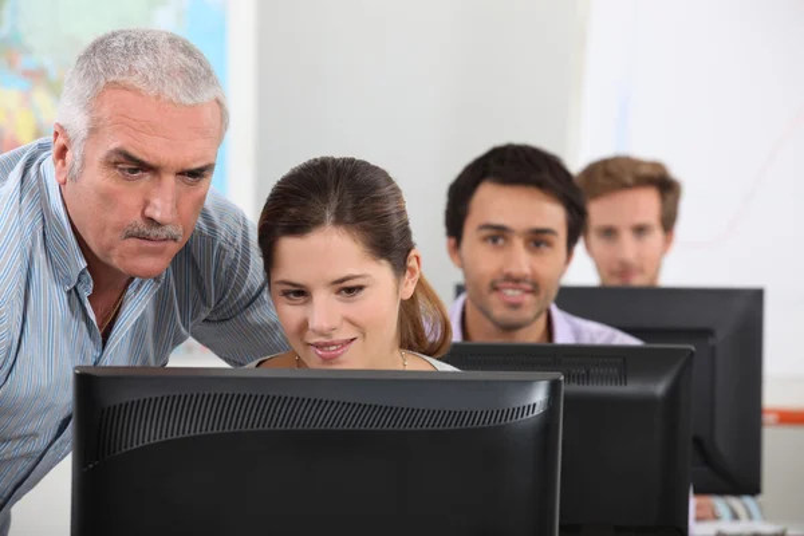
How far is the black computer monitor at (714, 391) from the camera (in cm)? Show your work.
Edges: (698, 287), (698, 492)
Real size ≈ 23.3 cm
Apparent size = 492 − 287 = 205 px
Focal length ≈ 2760 px
Depth = focal length × real size ÷ apparent size = 2760 × 23.3 ÷ 205 = 313.7 cm
